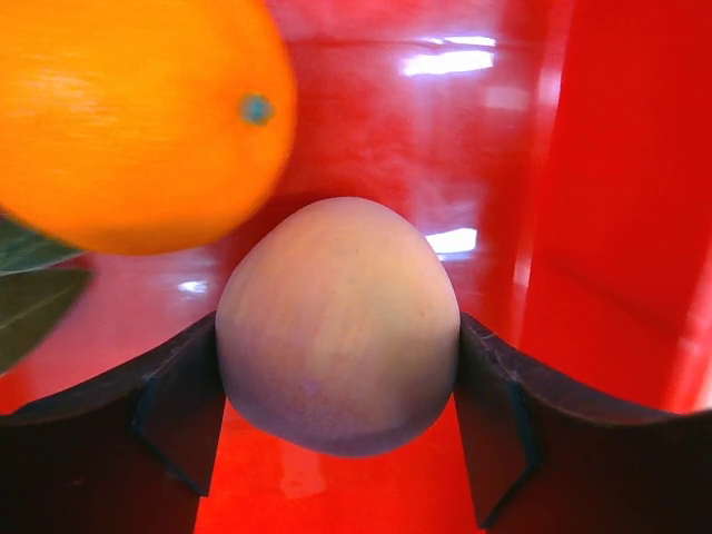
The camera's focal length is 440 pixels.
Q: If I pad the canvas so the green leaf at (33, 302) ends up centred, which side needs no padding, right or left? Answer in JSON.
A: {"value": "right"}
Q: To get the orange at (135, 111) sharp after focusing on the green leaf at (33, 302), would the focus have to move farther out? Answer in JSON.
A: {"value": "no"}
